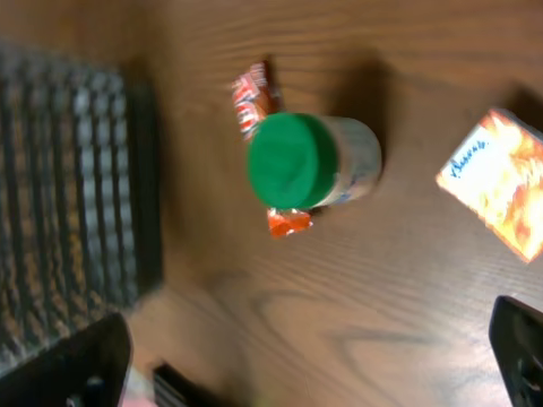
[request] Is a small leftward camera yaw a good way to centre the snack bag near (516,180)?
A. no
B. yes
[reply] A. no
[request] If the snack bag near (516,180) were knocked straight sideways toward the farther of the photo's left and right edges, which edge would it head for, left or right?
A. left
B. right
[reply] A. left
